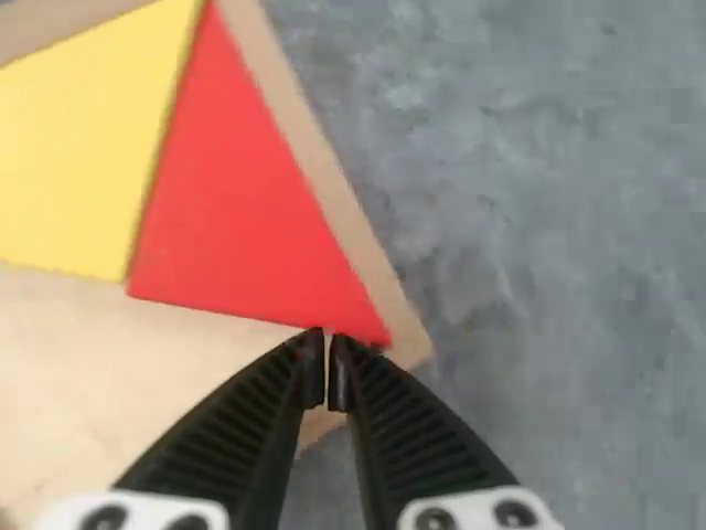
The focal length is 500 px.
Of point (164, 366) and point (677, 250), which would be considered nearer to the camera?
point (164, 366)

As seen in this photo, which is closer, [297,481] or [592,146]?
[297,481]

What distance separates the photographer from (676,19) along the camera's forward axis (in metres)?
0.19

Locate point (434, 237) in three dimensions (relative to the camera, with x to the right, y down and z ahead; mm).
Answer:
(27, -7, 157)

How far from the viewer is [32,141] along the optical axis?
4.37 inches

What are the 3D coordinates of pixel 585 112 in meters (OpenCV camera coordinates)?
(0.082, -0.051, 0.174)

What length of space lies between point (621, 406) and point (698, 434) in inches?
2.01

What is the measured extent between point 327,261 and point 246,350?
3.3 centimetres

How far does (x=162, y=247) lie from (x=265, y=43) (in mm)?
58

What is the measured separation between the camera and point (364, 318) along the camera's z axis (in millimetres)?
144

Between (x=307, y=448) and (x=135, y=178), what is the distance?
0.291 feet

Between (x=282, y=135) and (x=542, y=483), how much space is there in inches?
6.04

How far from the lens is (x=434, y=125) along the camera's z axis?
15.3cm

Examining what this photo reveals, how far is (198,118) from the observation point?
12.3cm

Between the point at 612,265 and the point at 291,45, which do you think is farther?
the point at 612,265

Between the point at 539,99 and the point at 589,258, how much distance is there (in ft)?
0.20

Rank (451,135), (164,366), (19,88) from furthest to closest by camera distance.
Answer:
1. (451,135)
2. (164,366)
3. (19,88)

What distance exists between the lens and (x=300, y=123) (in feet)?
0.45

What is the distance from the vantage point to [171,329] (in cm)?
12.9

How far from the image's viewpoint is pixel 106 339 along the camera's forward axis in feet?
0.41

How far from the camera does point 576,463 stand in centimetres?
18.9

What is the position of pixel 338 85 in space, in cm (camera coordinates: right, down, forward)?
(-0.3, -4.9, 14.0)

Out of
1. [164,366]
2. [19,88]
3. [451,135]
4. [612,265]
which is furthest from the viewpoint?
[612,265]
